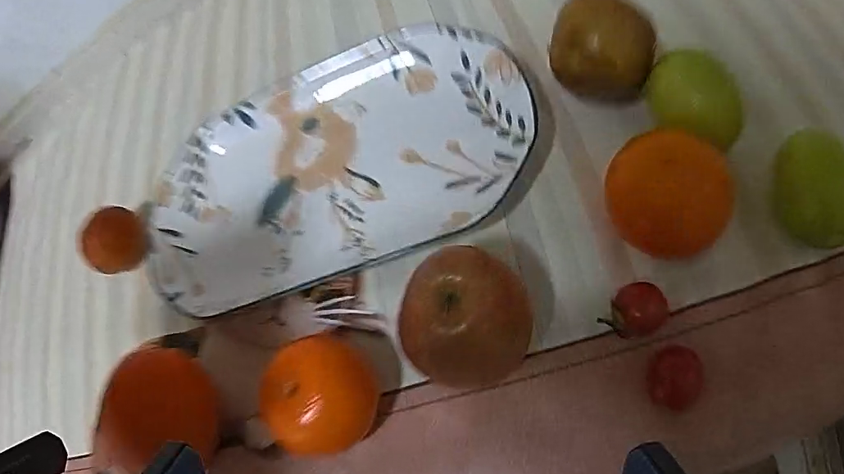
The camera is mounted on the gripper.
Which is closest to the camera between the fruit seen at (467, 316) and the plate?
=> The fruit is closest.
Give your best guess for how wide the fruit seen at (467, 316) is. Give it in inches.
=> It measures about 2.3 in.
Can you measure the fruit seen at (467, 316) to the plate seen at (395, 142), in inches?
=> Roughly 5.7 in in a straight line.
